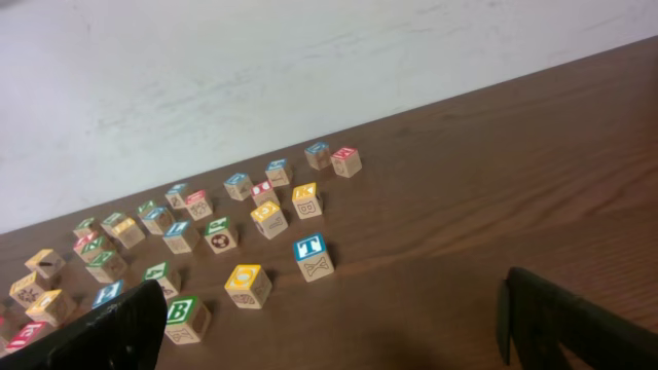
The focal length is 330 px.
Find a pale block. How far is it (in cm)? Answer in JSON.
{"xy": [188, 313], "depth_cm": 30.2}
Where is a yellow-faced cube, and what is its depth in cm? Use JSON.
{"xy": [248, 287], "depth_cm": 30.8}
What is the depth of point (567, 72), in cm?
53.7
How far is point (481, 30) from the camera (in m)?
0.534
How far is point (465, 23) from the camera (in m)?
0.528
